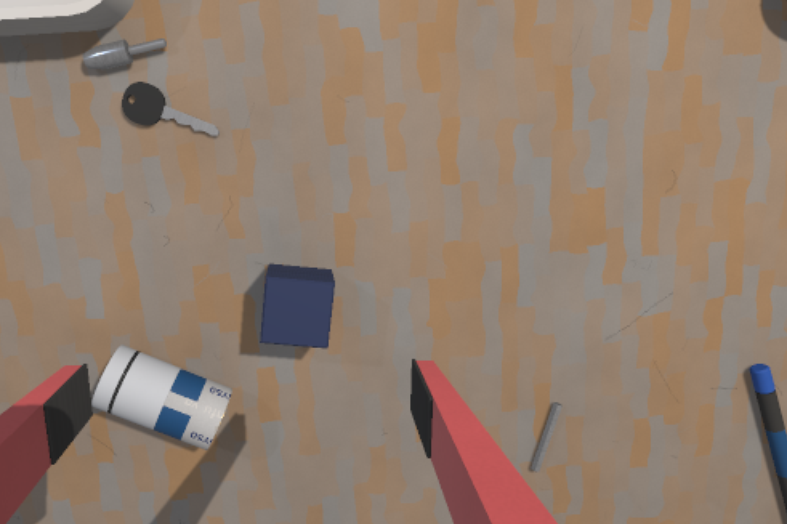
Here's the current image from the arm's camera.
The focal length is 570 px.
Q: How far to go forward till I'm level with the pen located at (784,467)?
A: That'd be 14.3 centimetres.
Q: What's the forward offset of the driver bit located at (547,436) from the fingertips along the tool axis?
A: It's 14.5 centimetres.
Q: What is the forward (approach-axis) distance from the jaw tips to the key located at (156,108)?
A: That'd be 14.7 centimetres.
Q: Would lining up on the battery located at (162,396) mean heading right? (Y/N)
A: N
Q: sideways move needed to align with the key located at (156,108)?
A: Estimate: 5.9 centimetres left.
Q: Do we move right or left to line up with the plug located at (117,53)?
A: Left for the plug located at (117,53).
